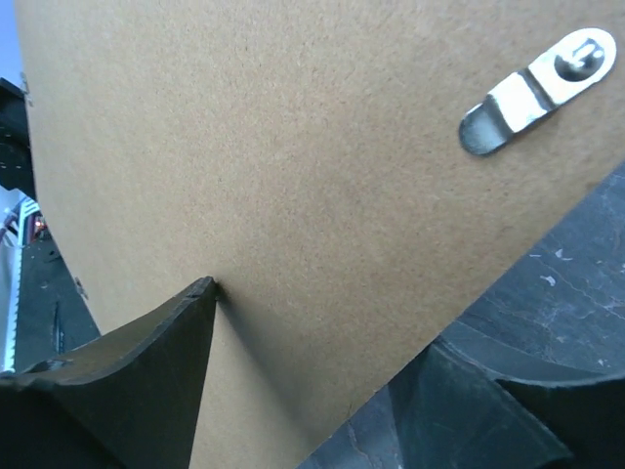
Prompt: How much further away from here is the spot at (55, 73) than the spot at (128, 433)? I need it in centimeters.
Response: 16.3 centimetres

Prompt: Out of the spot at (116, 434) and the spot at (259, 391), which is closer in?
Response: the spot at (116, 434)

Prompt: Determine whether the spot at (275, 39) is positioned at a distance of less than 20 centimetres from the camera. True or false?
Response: true

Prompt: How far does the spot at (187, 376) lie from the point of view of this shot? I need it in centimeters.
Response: 10.8 centimetres

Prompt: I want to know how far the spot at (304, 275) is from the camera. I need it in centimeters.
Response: 12.1 centimetres

